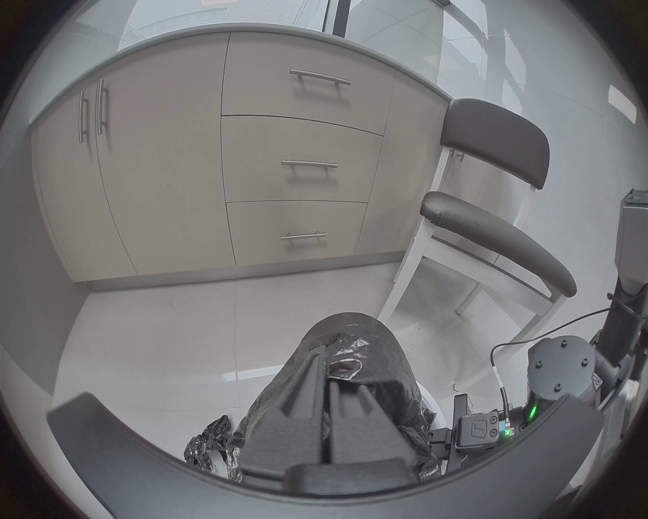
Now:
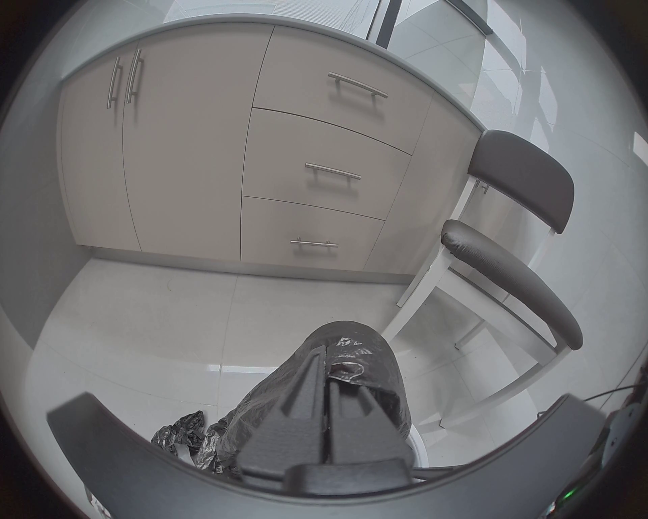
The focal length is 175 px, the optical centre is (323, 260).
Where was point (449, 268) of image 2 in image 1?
[433, 237]
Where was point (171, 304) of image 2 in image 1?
[177, 320]
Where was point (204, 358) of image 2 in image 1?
[218, 364]
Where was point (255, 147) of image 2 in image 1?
[231, 153]
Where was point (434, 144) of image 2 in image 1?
[404, 122]
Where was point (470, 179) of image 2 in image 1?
[444, 150]
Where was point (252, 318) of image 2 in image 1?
[257, 318]
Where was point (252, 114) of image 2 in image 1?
[222, 123]
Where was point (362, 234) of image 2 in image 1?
[348, 219]
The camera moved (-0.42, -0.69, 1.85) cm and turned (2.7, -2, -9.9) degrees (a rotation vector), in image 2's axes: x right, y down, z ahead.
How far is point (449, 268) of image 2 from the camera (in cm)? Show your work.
Match in image 1: (433, 237)
Lens distortion: too large to triangulate
Estimated depth: about 26.4 cm
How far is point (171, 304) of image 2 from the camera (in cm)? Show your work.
Match in image 1: (177, 320)
Lens distortion: too large to triangulate
Estimated depth: about 44.8 cm
